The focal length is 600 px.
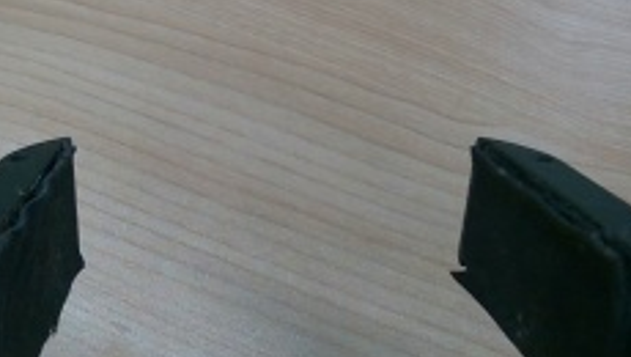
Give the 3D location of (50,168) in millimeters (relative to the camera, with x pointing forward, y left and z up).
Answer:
(83, 39, 1)

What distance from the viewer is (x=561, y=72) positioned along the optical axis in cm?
20.1

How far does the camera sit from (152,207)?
5.82 inches

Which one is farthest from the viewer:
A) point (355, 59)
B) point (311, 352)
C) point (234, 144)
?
point (355, 59)

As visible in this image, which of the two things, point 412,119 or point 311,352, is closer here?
point 311,352

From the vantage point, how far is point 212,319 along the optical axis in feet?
0.447

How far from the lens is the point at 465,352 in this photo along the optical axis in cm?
14.5

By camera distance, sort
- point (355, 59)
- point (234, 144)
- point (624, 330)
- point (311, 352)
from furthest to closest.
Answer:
point (355, 59)
point (234, 144)
point (311, 352)
point (624, 330)

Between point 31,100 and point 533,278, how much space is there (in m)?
0.134

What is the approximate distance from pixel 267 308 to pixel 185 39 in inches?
3.47

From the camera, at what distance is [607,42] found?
0.700 ft

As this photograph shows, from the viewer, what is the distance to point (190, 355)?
5.17 inches

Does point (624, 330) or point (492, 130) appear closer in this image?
point (624, 330)

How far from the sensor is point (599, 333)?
7.6 centimetres

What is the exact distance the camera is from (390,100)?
7.16 inches

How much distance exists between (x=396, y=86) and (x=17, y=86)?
0.112m

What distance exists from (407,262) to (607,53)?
11.1cm

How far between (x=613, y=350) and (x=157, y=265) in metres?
0.096

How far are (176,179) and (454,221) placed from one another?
0.073 metres

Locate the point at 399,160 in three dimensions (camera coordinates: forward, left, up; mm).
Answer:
(170, -22, 5)

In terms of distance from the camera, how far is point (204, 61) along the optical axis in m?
0.176

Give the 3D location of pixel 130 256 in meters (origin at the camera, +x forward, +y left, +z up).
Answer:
(0.140, 0.045, -0.019)

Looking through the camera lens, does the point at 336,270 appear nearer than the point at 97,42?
Yes
